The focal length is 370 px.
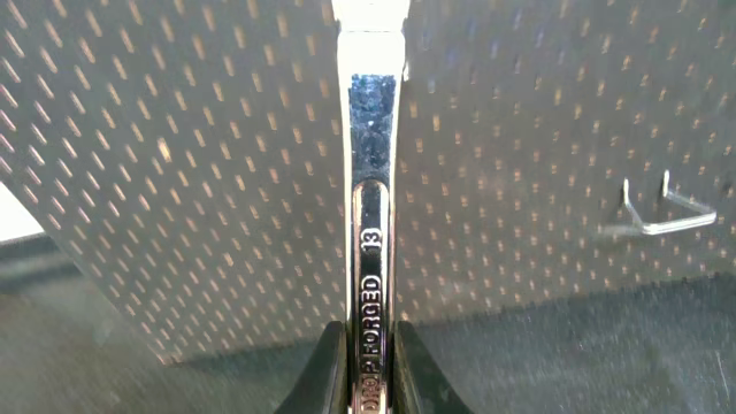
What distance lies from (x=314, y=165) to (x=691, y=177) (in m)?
0.271

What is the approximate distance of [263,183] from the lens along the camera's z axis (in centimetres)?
26.8

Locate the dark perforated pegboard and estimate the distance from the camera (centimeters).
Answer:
(174, 173), 26.3 centimeters

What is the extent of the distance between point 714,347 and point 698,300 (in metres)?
0.041

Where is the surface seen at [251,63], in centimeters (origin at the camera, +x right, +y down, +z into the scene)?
(-6.5, -8.6, 22.1)

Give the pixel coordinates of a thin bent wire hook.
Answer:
[654, 213]

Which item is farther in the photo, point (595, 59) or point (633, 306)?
point (633, 306)

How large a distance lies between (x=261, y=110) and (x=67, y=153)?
14.2 centimetres

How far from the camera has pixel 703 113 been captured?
23.9cm

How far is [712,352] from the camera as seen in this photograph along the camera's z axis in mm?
285

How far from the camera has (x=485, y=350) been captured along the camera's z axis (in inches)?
12.76

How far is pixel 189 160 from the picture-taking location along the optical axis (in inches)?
10.13

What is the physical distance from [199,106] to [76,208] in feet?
0.452

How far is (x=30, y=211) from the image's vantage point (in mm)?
281

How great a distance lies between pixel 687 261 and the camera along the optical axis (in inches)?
12.27

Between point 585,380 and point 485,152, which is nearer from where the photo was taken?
point 485,152

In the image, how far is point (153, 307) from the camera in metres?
0.343

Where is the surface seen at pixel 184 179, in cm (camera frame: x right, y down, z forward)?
(-12.6, -2.0, 26.6)

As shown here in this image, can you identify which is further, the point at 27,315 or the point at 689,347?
the point at 27,315
